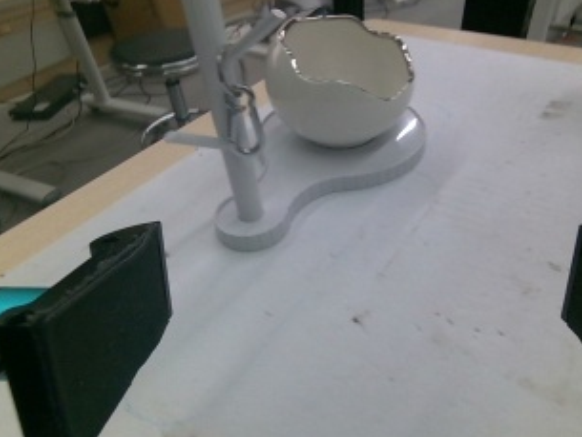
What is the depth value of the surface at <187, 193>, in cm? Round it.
About 38 centimetres.
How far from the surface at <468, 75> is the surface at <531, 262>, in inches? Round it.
Roughly 13 inches.
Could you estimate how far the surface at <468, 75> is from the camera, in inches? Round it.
Its depth is about 20 inches.
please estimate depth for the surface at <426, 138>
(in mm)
It's 413 millimetres away.
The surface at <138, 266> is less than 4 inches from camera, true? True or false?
true
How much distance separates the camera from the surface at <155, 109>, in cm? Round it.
The camera is 174 centimetres from the surface at <155, 109>.
